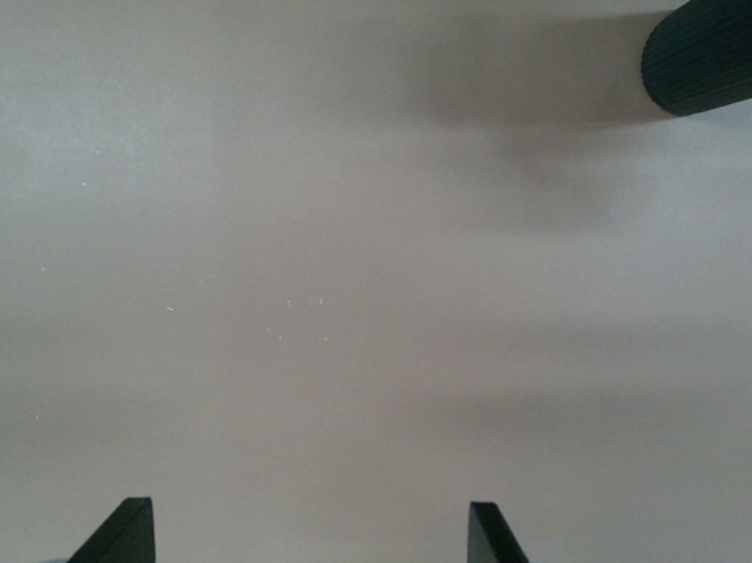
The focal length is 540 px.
I need the offset from my fingertips to the black ribbed cylinder along my own left/right, up/down and forward/back axes.
(A) right by 28.1 cm, then down by 22.6 cm, then forward by 24.9 cm (B) right by 28.1 cm, then up by 22.6 cm, then forward by 24.9 cm (C) left by 28.1 cm, then up by 22.6 cm, then forward by 24.9 cm (D) left by 28.1 cm, then down by 22.6 cm, then forward by 24.9 cm
Answer: (B)
